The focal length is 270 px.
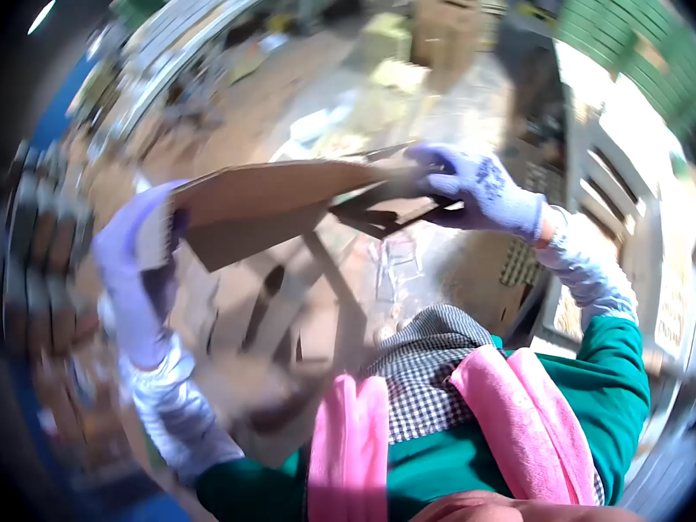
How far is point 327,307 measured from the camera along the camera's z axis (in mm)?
1434

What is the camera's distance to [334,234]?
0.980 metres

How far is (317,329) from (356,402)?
1.162 m

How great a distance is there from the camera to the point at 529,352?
24.7cm

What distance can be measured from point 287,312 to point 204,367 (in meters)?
0.596

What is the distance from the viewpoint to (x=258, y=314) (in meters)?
1.248

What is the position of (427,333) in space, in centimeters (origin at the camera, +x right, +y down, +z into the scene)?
(22.0, 20.2, 70.0)

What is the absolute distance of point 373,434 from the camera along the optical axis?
0.228m

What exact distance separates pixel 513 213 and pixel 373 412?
267 mm

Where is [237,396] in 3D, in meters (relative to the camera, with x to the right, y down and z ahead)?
(-0.590, 0.721, 1.197)

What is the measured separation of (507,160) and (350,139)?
40.51 inches

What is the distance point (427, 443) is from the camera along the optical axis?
0.215 metres

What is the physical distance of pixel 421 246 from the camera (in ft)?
4.804

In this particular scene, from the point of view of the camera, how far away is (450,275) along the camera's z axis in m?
1.431

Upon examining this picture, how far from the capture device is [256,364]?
3.950 ft

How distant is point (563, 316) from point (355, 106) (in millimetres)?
1401

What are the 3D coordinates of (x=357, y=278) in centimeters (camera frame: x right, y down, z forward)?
(5.4, 9.4, 147.9)
